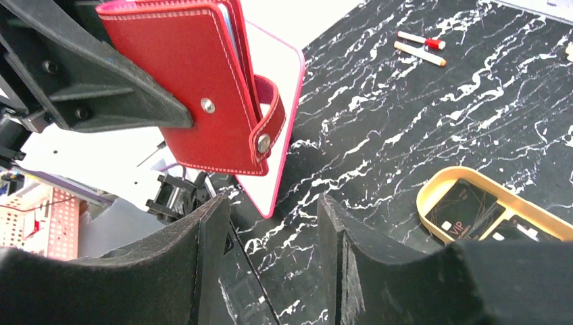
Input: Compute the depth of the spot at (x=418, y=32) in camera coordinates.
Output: The camera is separated from the spot at (x=418, y=32) by 63.6 centimetres.
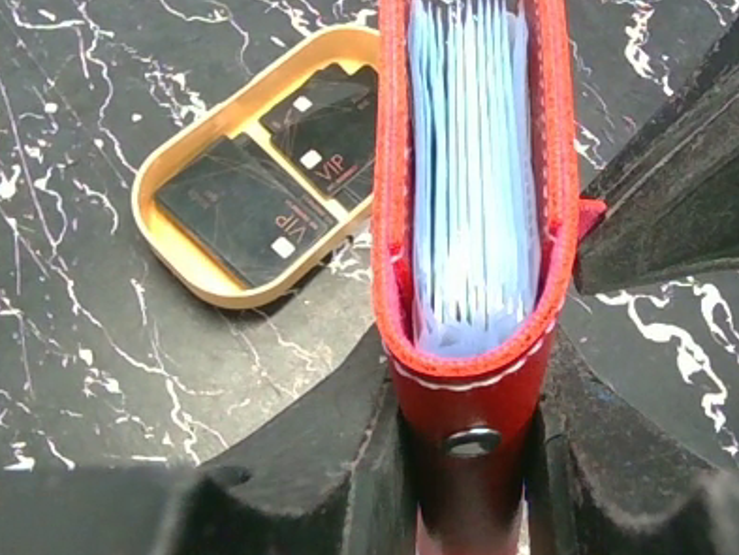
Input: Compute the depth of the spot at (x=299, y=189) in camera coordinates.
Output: The camera is separated from the spot at (x=299, y=189) by 50.6 centimetres.
